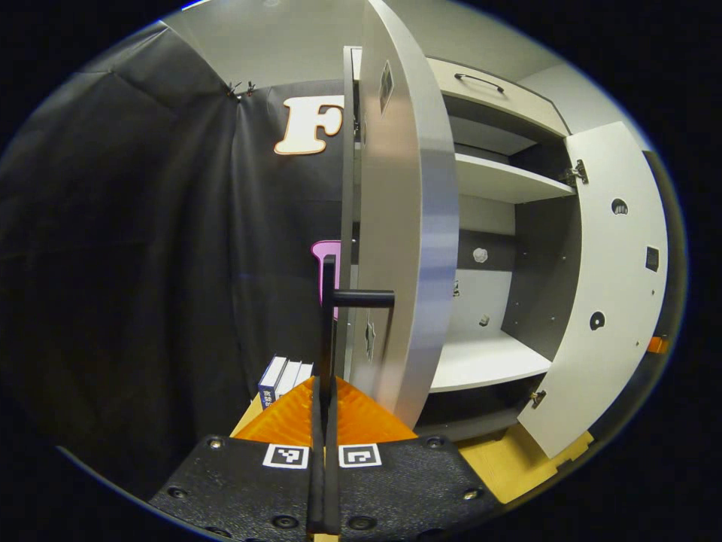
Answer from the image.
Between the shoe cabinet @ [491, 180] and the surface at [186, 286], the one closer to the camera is the shoe cabinet @ [491, 180].
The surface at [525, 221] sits 0.541 meters from the camera.
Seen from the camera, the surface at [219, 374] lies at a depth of 0.585 meters.
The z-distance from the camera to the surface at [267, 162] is 0.644 meters.
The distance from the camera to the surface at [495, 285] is 0.624 meters.
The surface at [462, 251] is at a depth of 0.605 meters.
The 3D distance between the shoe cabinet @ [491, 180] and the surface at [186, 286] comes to 0.754 meters.
